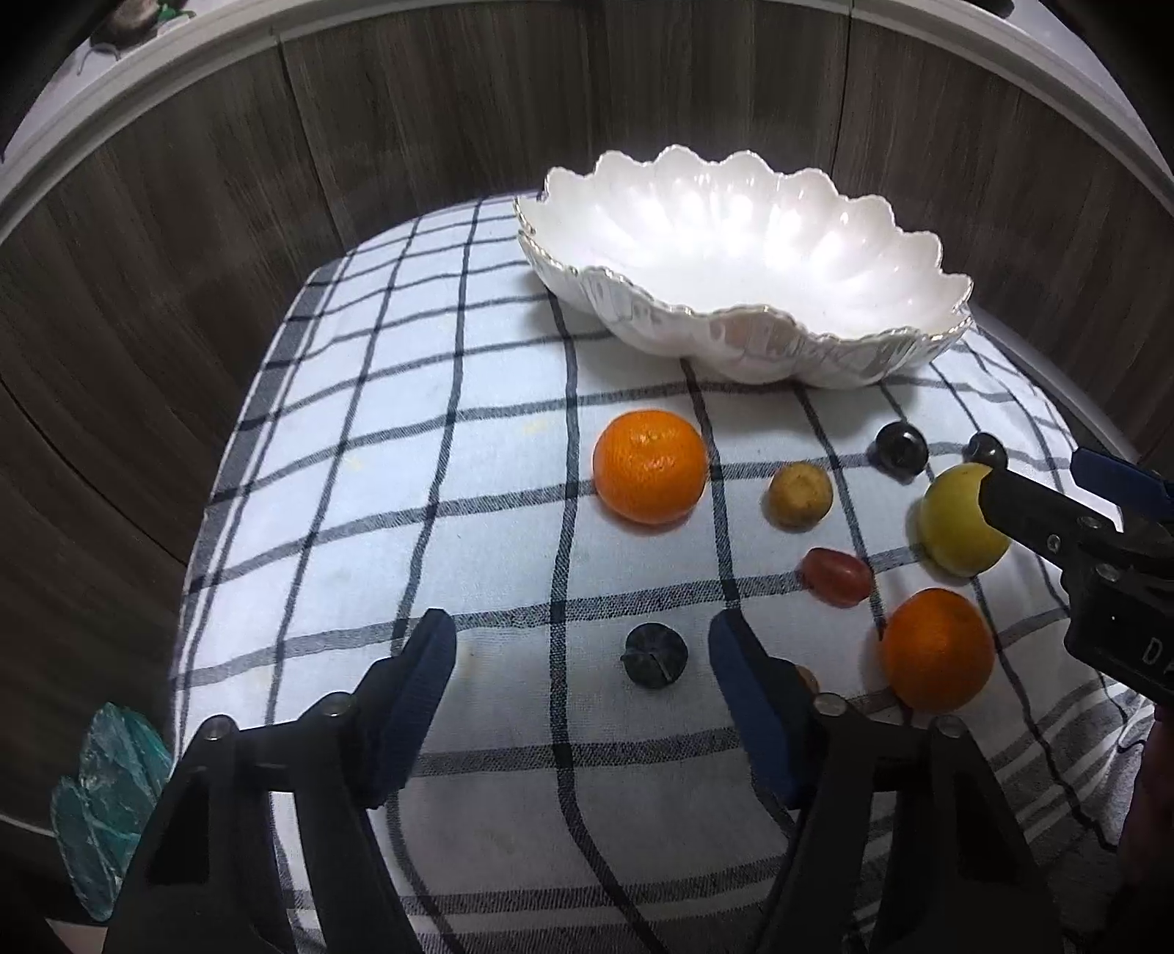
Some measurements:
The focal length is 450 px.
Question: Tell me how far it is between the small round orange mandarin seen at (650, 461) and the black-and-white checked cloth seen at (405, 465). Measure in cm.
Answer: 11.6 cm

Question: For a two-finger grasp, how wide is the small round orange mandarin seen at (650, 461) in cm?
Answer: 4.2 cm

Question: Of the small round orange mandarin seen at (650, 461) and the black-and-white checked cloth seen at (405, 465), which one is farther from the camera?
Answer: the black-and-white checked cloth

